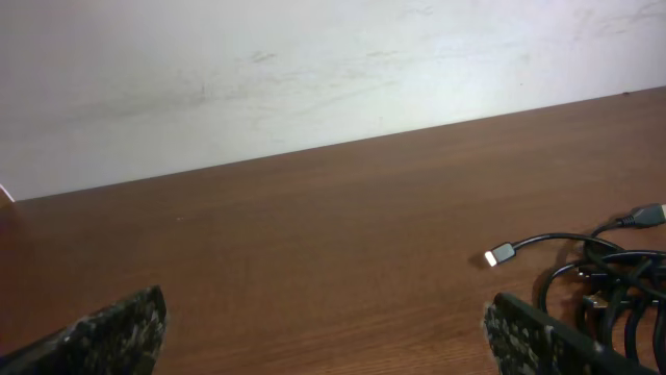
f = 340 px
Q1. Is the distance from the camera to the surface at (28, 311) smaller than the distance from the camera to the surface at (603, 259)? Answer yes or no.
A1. No

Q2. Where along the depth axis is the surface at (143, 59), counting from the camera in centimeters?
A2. The range from the camera to the surface at (143, 59) is 53.6 centimeters.

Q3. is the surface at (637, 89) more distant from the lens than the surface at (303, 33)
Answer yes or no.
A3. Yes

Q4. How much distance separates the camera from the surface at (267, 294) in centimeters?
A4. The camera is separated from the surface at (267, 294) by 33.6 centimeters.

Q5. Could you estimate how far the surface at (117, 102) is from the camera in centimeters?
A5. The depth of the surface at (117, 102) is 56.6 centimeters.

